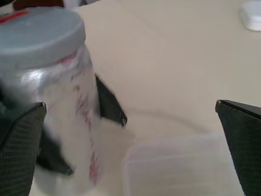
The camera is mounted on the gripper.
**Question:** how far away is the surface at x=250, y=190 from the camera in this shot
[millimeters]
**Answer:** 83 millimeters

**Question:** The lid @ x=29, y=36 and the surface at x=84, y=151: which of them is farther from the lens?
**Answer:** the surface at x=84, y=151

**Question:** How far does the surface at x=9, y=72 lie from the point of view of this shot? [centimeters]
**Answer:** 11.1 centimeters

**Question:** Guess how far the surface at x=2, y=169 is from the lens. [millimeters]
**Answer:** 62 millimeters

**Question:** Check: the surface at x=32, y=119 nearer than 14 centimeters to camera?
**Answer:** yes

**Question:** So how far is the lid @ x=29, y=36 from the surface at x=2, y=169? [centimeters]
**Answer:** 7.0 centimeters

